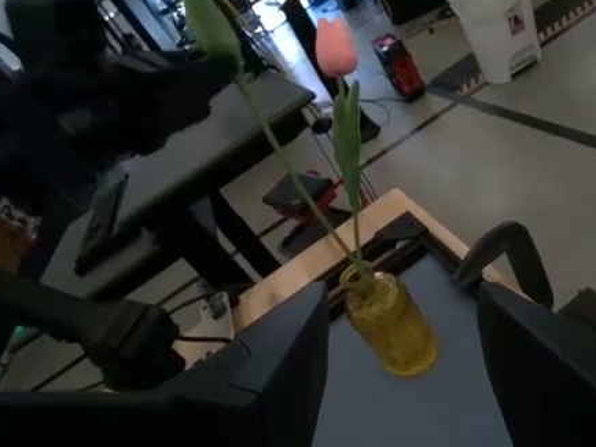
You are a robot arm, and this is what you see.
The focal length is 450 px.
Input: Could you check whether the gripper is right or left of the red tulip near <335, 47> in this image?
Output: right
Input: Which vertical direction in the image leads the gripper away from the vase near <390, 323>?
Output: up
Input: the move from the vase near <390, 323> to the red tulip near <335, 47> in camera left/right, up/down, forward/back? Measure in m.
Output: 0.047 left; 0.233 up; 0.068 back
